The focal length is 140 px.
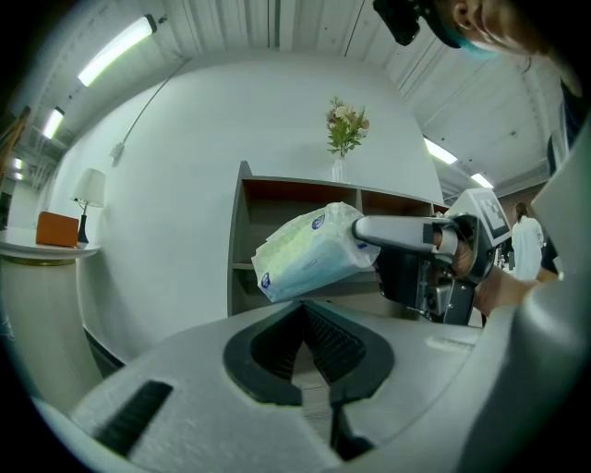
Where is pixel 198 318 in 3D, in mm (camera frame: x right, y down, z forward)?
(-342, 281, 370)

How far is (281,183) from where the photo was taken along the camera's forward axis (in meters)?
0.336

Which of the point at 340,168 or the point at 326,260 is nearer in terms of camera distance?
the point at 326,260

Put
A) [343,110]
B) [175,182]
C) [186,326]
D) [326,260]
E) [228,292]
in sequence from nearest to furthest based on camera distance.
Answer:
[326,260]
[228,292]
[343,110]
[186,326]
[175,182]

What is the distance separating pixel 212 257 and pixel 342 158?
52.3 cm

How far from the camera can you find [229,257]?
28.3 centimetres

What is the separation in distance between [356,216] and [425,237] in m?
0.074

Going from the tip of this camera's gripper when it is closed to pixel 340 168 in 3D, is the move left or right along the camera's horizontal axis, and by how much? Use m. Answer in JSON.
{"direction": "right", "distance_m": 0.118}

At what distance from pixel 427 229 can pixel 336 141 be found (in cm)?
39.2

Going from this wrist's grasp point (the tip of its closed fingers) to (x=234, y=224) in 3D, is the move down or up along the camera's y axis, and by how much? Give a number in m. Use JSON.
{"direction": "up", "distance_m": 0.079}

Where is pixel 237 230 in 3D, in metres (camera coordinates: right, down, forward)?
(-0.145, -0.012, 0.312)

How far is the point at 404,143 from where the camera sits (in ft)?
1.843

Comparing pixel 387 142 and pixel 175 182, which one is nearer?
pixel 175 182

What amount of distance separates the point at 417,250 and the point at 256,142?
0.595 metres

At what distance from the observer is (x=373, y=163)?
1.680 ft

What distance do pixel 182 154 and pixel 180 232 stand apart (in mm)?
342

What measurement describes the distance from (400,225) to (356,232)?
0.042 m

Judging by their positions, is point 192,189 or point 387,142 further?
point 387,142

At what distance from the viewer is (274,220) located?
0.433 m

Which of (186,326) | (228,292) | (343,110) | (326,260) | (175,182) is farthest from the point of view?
(175,182)

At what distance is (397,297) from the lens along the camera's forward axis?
5.69 inches

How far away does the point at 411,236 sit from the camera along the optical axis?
0.106m

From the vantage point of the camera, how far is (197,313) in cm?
37.2

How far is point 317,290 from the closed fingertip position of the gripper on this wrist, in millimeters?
337

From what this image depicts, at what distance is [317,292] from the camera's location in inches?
16.55

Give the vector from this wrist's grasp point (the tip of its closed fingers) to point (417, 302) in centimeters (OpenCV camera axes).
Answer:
(13.5, 2.7, 1.8)

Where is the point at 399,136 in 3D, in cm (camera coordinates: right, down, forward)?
(54.6, -54.3, 56.7)
